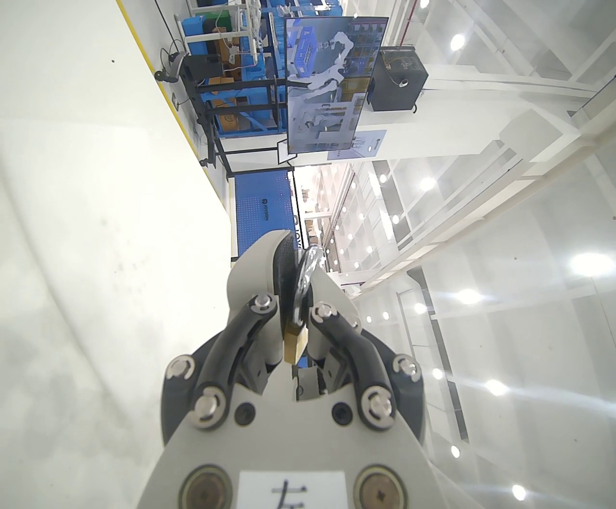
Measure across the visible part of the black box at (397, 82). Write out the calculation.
Real span ≈ 81.6 cm
Opposite edges: (390, 110), (408, 46)
Apparent span = √((408 − 390)² + (110 − 46)²) = 66 px
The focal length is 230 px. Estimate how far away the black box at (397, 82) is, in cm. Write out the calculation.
Distance = focal length × real span ÷ apparent span = 230 × 81.6 ÷ 66 = 284.4 cm
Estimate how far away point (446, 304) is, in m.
4.376
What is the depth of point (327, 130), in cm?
262.2
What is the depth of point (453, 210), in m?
3.895
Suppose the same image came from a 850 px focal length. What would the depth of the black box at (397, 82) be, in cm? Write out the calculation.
Distance = focal length × real span ÷ apparent span = 850 × 81.6 ÷ 66 = 1050.9 cm
